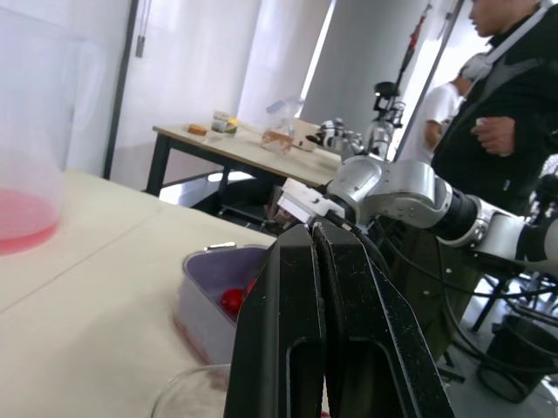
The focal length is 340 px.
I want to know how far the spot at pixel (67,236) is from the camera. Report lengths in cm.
47 centimeters
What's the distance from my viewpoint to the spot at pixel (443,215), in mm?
350 millimeters
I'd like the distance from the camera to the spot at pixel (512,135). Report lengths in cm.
89 centimeters
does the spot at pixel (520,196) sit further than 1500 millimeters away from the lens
no
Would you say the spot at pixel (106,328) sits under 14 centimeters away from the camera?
no
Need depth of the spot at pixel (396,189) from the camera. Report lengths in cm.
35 centimeters
